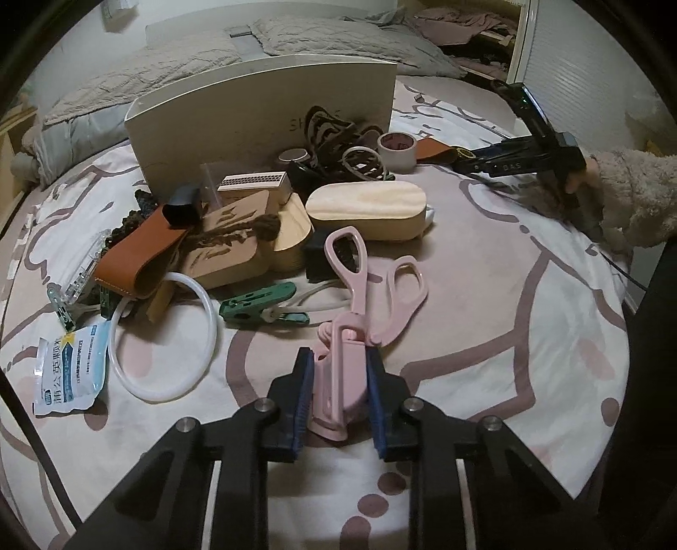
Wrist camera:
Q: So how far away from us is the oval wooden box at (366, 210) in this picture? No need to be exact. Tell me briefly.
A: The z-distance from the camera to the oval wooden box at (366, 210) is 165 mm.
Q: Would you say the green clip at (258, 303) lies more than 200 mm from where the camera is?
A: No
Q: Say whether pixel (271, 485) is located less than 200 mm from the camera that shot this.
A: Yes
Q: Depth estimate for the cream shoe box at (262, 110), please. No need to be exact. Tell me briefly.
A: The estimated depth of the cream shoe box at (262, 110) from the camera is 190 mm.
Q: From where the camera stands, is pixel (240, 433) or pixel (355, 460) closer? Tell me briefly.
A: Depth-wise, of pixel (240, 433) and pixel (355, 460), the nearer is pixel (240, 433).
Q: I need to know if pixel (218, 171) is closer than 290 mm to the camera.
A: Yes
